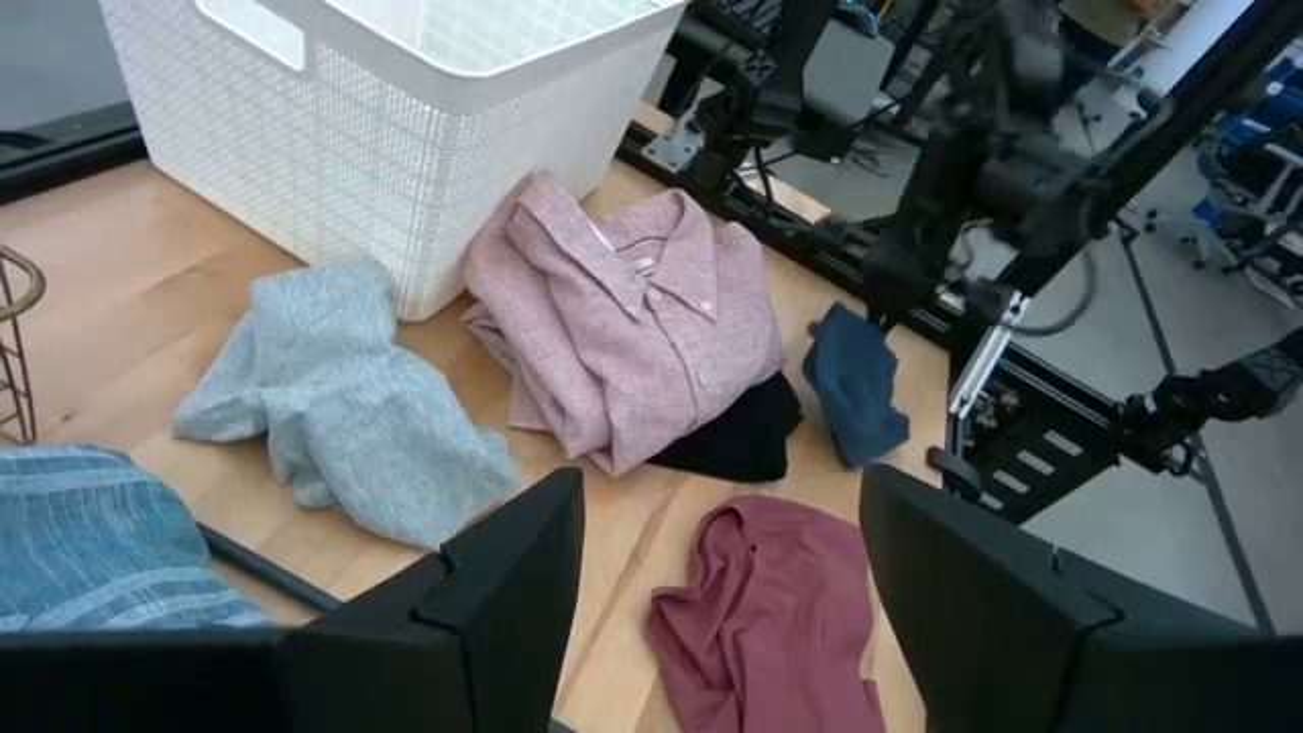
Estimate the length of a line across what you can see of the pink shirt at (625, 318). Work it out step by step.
Physical size ≈ 22.4 cm
Opposite edges: (535, 176), (695, 429)
Size in pixels = √((695 - 535)² + (429 - 176)²) = 299 px
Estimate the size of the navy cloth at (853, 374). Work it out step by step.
Physical size ≈ 13.5 cm
Opposite edges: (828, 314), (887, 452)
Size in pixels = √((887 - 828)² + (452 - 314)²) = 150 px
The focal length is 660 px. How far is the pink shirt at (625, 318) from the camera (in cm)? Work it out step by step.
Distance = focal length × physical size / size in pixels = 660 × 22.4 / 299 = 49.4 cm
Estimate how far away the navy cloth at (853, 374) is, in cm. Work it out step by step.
Distance = focal length × physical size / size in pixels = 660 × 13.5 / 150 = 59.4 cm
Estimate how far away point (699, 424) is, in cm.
49.9
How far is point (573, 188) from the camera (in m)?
0.641
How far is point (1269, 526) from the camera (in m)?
2.613
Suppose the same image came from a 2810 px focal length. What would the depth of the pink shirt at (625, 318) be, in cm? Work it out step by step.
Distance = focal length × physical size / size in pixels = 2810 × 22.4 / 299 = 210.5 cm
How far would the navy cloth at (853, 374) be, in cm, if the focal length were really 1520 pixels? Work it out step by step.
Distance = focal length × physical size / size in pixels = 1520 × 13.5 / 150 = 136.8 cm
